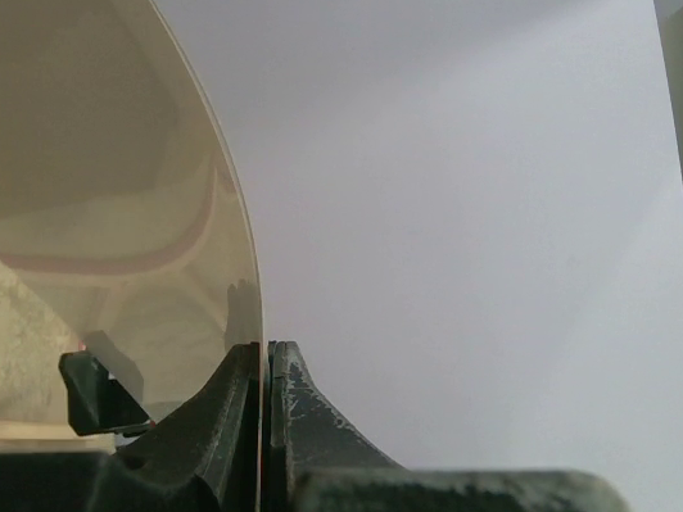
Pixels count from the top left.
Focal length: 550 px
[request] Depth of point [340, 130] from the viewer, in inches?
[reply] The camera is 34.4 inches from point [340, 130].
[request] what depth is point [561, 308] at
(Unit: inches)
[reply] Its depth is about 34.9 inches.
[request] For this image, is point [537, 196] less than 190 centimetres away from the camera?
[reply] yes
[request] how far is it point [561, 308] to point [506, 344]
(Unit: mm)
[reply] 101 millimetres
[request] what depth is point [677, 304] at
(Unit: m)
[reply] About 0.886 metres from the camera.
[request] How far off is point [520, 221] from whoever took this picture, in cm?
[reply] Estimated at 88.1 centimetres.
